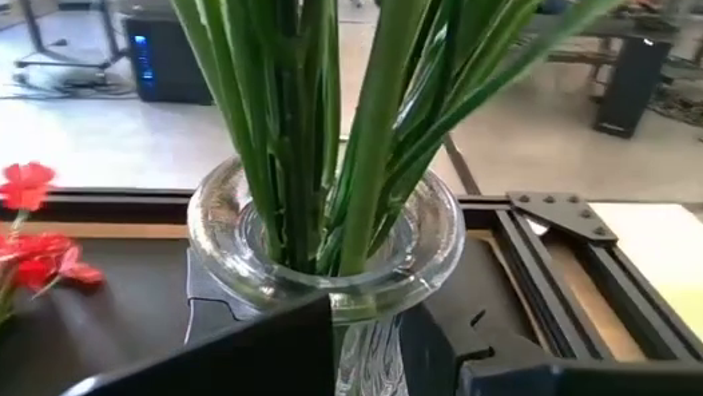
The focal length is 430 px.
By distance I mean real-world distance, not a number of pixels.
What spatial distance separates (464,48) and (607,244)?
28.5 cm

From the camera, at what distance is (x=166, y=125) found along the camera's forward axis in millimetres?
2396

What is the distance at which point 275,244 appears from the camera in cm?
10.0

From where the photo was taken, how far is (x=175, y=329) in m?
0.252

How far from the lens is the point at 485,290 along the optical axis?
0.953ft

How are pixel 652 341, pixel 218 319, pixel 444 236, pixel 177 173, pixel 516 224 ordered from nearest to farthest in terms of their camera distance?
pixel 218 319 < pixel 444 236 < pixel 652 341 < pixel 516 224 < pixel 177 173

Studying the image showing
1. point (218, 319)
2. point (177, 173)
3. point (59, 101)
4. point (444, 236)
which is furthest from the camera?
point (59, 101)

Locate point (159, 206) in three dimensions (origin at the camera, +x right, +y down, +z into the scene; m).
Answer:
(-0.151, 0.007, 0.337)

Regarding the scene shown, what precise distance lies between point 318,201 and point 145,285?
231mm

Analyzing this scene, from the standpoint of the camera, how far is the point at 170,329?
25.1cm

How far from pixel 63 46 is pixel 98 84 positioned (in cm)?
71.3

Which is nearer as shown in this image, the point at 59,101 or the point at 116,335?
the point at 116,335

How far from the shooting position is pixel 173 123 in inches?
95.20

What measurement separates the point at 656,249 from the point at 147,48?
2.839m

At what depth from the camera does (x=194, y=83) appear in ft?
8.706

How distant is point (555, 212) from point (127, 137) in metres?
2.350

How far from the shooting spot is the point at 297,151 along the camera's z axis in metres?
0.089

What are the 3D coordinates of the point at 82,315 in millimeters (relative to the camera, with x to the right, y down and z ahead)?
(-163, 71, 257)

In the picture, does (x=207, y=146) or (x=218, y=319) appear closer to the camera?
(x=218, y=319)

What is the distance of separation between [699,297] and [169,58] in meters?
2.817

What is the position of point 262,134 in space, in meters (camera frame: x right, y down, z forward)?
(-0.018, -0.013, 0.087)

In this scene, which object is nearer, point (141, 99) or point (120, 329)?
point (120, 329)

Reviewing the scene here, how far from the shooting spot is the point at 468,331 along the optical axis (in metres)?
0.076
